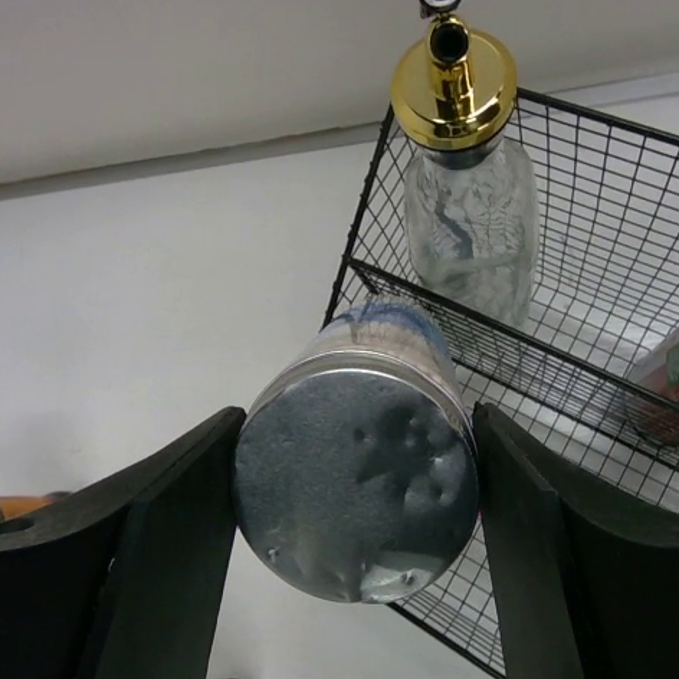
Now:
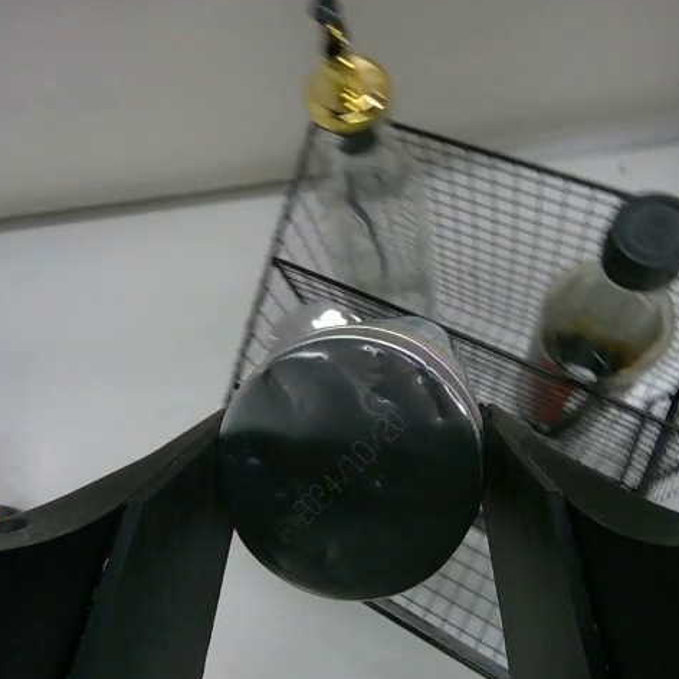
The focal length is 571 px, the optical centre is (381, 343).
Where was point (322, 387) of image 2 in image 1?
moved
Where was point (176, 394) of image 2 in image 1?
[230, 379]
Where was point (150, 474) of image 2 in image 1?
on the gripper
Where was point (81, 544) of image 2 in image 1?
on the gripper
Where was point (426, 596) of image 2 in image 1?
hidden
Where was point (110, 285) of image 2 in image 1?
[156, 254]
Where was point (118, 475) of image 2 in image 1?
on the gripper
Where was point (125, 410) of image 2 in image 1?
[179, 395]
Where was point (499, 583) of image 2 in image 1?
on the gripper
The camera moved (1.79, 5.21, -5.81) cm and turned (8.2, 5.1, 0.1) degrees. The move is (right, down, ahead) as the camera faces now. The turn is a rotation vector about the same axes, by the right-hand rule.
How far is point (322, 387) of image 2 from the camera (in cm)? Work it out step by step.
Match in image 1: it moved, so can't triangulate
Estimated depth ~ 11.0 cm
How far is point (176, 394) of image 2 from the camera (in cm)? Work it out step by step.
Match in image 1: (230, 379)
Lens distortion: small
With the camera's turn undone = (230, 379) rotated by (-8.2, -5.1, -0.1) degrees = (171, 465)
Parallax in y = 465 - 394 = 71 px
Pixels from centre = 465 - 343 = 122 px
Depth = (focal length * move down - pixels from centre * move ahead) / parallax = (571 * 5.21 - 122 * (-5.81)) / 71 = (2974.91 - (-708.82)) / 71 = 3683.73 / 71 = 51.9 cm
